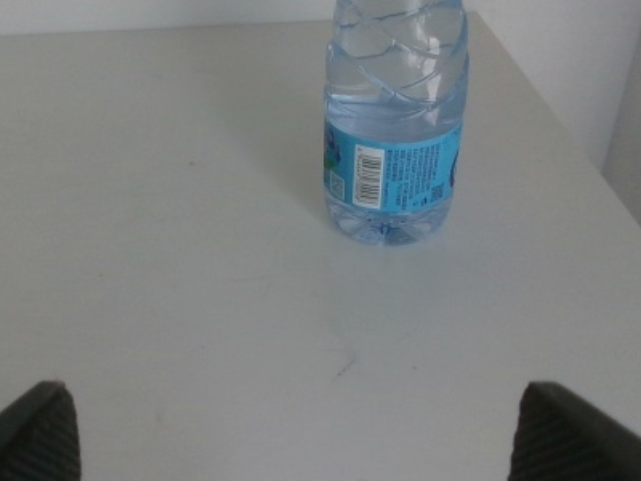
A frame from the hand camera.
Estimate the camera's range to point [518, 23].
Maybe 64.5 centimeters.
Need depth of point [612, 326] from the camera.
I'd say 33.6 centimeters.
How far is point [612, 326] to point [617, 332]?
The distance is about 0.4 centimeters.
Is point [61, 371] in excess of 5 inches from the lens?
Yes.
